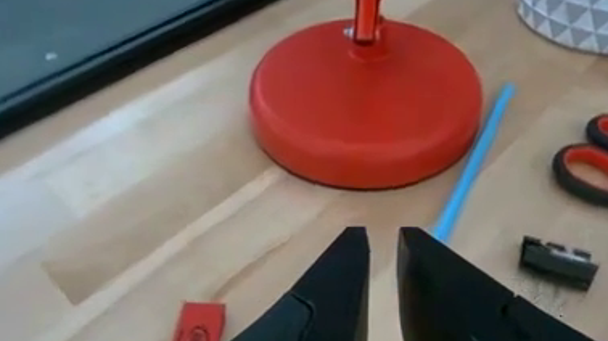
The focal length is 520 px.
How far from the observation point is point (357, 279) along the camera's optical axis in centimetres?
8.0

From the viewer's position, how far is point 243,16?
0.425 meters

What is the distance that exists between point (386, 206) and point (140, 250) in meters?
0.130

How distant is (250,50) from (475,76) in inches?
6.52

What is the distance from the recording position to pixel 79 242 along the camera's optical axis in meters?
0.271

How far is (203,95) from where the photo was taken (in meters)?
0.354

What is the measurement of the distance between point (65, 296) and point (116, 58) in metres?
0.181

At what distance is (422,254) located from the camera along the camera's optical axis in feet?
0.294

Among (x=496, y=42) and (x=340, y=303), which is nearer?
(x=340, y=303)

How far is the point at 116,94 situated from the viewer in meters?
0.358

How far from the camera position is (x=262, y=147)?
0.312 m

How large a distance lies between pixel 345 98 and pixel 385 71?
37mm

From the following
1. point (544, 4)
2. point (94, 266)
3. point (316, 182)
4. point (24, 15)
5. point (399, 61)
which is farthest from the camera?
point (24, 15)

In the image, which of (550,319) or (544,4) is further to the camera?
(544,4)

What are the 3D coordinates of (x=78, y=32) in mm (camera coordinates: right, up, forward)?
(-910, 555, 2114)

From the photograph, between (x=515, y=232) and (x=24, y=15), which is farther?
(x=24, y=15)

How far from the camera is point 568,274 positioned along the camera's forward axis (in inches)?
9.43

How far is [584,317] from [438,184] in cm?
9.8

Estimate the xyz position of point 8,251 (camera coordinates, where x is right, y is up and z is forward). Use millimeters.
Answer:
(-149, -41, 267)

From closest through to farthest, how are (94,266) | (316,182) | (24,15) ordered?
1. (94,266)
2. (316,182)
3. (24,15)

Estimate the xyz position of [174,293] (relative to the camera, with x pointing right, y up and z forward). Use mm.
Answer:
(-61, -58, 248)

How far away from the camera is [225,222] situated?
0.907ft

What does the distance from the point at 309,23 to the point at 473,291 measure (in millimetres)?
367
